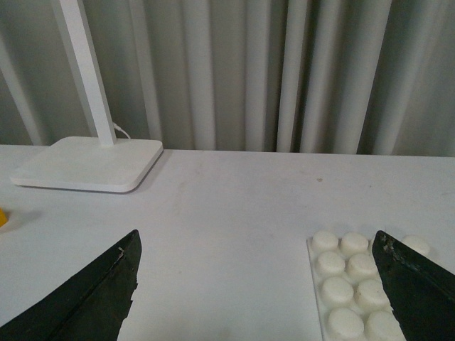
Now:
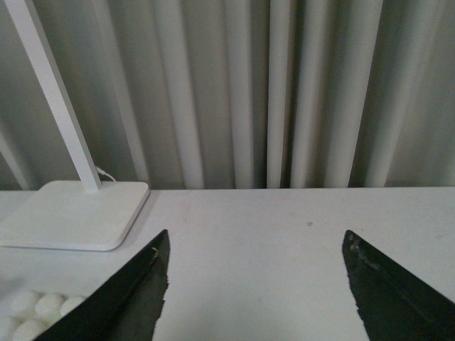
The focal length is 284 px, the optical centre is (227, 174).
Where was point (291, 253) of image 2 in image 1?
[302, 201]
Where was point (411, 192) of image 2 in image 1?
[418, 160]
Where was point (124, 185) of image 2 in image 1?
[138, 141]
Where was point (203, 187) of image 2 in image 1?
[214, 151]
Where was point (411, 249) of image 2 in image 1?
[418, 202]
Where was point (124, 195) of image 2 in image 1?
[139, 149]
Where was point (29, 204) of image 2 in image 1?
[45, 153]
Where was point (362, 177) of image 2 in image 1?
[370, 146]
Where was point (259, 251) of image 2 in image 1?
[271, 198]
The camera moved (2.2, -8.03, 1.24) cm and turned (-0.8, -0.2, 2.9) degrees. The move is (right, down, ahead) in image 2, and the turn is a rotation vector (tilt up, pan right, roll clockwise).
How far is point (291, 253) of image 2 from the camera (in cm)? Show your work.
Match in image 1: (302, 201)
Lens distortion: small
Without the rotation = (302, 201) rotated by (0.8, 0.2, -2.9) degrees = (304, 193)
Shift in y = 193 - 253 = -60 px
Pixels from centre = 193 - 174 = 19 px
Depth = (focal length * move down - pixels from centre * move ahead) / shift = (284 * (-8.03) - 19 * 1.24) / (-60) = (-2280.52 - 23.56) / (-60) = -2304.08 / (-60) = 38.4 cm
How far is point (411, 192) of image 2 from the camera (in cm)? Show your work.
Match in image 1: (418, 160)
Lens distortion: small
Without the rotation = (418, 160) rotated by (0.8, 0.2, -2.9) degrees = (419, 146)
Shift in y = 146 - 192 = -46 px
Pixels from centre = 146 - 174 = -28 px
Depth = (focal length * move down - pixels from centre * move ahead) / shift = (284 * (-8.03) - (-28) * 1.24) / (-46) = (-2280.52 - (-34.72)) / (-46) = -2245.8 / (-46) = 48.8 cm
